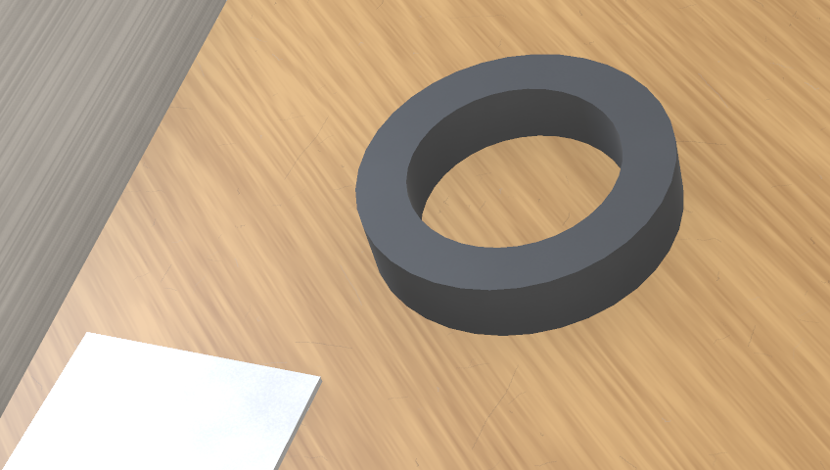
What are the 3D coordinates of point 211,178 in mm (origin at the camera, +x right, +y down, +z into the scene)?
(-78, -22, 664)

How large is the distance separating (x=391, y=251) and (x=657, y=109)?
10.6 centimetres

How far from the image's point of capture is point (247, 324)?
0.609m

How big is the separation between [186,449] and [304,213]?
0.109m

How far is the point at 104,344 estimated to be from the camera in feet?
2.014

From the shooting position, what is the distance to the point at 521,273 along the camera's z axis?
1.852 feet

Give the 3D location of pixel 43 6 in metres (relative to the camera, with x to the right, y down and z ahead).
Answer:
(-0.131, -0.081, 0.609)

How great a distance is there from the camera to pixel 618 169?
24.40 inches

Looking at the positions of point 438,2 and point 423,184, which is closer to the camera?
point 423,184

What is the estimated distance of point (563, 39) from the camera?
673 mm

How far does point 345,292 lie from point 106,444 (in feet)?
0.320

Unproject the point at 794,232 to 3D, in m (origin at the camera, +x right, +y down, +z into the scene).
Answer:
(0.128, -0.001, 0.582)

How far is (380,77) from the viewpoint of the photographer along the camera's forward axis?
26.84 inches

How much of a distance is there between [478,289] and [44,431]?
0.519 ft

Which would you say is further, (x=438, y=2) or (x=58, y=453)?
(x=438, y=2)

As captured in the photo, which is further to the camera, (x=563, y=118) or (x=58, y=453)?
(x=563, y=118)

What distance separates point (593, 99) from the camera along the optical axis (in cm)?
61.2

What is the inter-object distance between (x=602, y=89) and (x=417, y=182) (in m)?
0.074

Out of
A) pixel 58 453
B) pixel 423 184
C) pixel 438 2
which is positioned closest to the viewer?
pixel 58 453

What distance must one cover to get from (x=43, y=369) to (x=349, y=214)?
4.85 inches

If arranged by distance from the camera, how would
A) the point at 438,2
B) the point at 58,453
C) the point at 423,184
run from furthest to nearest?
1. the point at 438,2
2. the point at 423,184
3. the point at 58,453

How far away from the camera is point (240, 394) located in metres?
0.585

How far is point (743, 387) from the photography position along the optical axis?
0.544 metres
